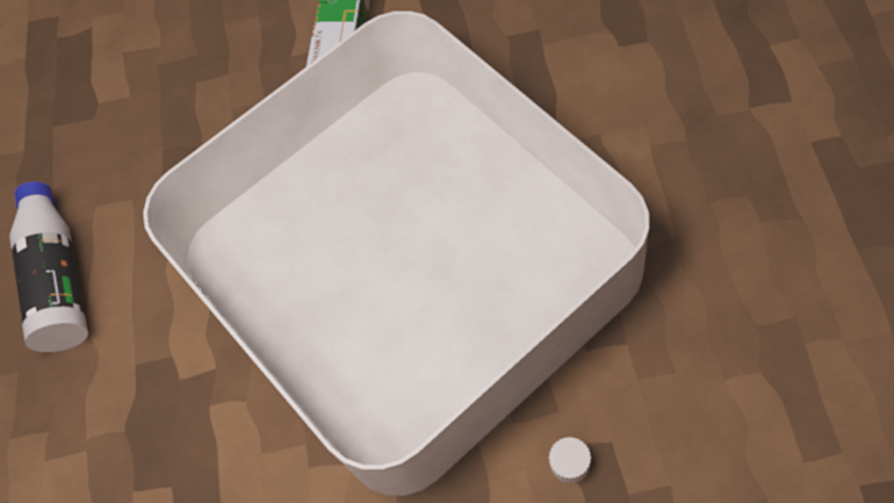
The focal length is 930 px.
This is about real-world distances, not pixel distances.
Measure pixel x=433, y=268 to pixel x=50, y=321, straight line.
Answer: 307mm
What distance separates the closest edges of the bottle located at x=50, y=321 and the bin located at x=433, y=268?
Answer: 84mm
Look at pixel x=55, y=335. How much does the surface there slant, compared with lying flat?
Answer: 90 deg
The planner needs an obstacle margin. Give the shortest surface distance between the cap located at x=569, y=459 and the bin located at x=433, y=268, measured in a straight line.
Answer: 45mm
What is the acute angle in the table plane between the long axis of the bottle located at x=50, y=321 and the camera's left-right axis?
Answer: 71 deg
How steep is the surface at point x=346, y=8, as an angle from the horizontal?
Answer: 0 deg
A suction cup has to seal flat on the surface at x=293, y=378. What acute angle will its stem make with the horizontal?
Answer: 90 deg
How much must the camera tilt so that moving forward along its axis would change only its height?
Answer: 28 deg
